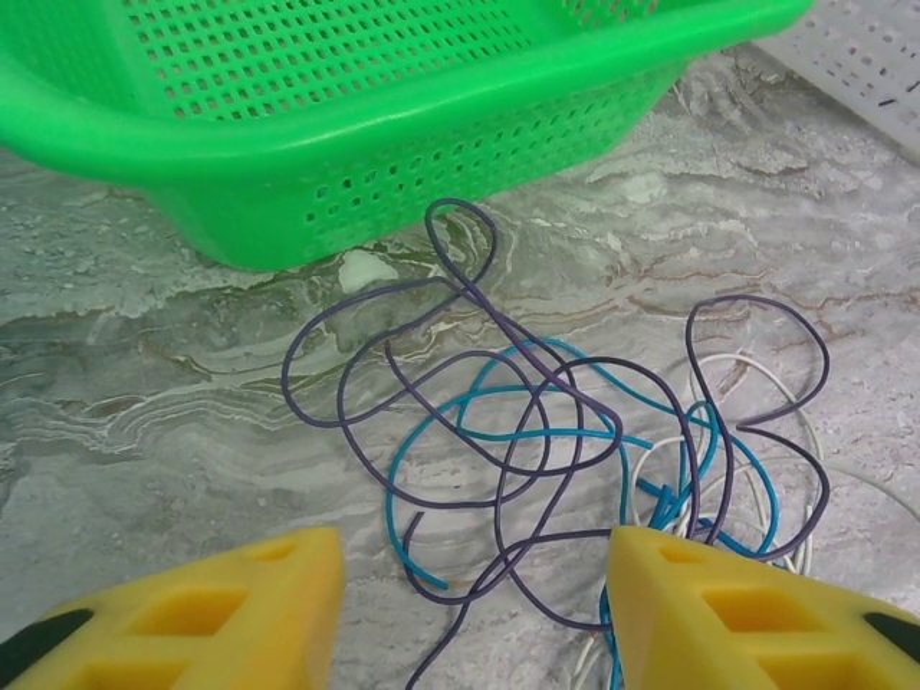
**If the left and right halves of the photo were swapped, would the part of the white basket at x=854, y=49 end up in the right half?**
no

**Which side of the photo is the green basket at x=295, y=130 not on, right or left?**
right

